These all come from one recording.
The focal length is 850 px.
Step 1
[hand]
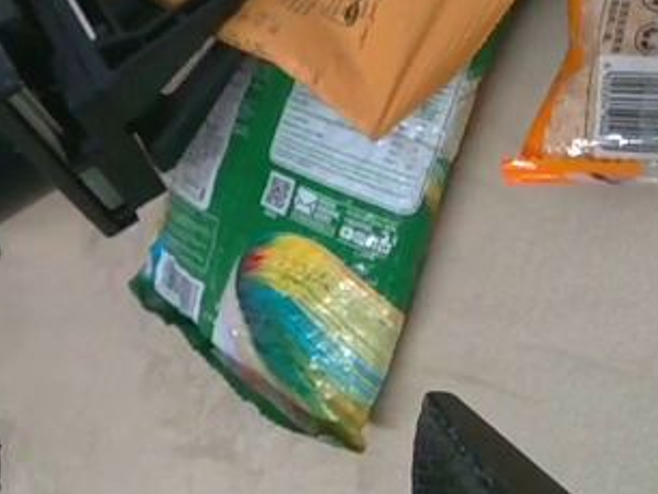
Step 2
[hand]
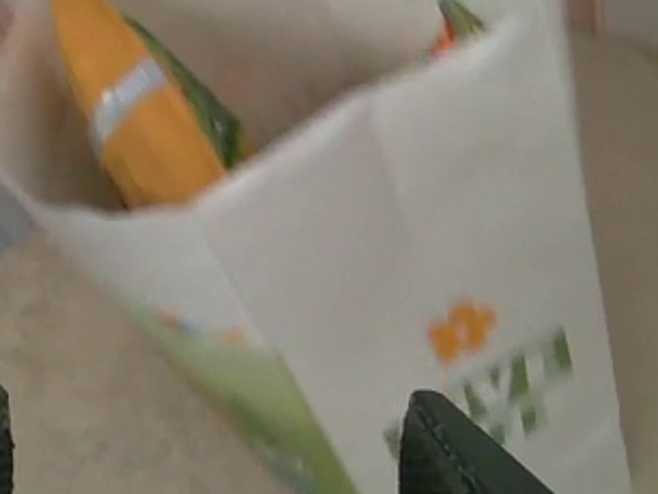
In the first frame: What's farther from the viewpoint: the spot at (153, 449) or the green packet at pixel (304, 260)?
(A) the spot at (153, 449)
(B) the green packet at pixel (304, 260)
A
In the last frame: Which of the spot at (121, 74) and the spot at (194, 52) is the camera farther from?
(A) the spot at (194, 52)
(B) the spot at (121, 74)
A
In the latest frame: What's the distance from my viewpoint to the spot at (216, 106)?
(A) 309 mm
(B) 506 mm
A
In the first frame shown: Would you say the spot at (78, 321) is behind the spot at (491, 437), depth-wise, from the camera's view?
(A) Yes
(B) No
A
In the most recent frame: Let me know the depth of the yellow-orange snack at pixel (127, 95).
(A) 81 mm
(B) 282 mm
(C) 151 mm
B
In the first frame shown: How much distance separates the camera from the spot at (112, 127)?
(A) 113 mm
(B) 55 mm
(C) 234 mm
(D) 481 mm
C
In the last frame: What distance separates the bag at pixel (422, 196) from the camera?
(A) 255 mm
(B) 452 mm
A
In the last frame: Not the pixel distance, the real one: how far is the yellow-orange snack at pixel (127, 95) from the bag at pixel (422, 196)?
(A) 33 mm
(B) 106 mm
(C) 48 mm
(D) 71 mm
B
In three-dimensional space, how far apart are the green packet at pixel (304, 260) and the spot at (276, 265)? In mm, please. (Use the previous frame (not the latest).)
12 mm.
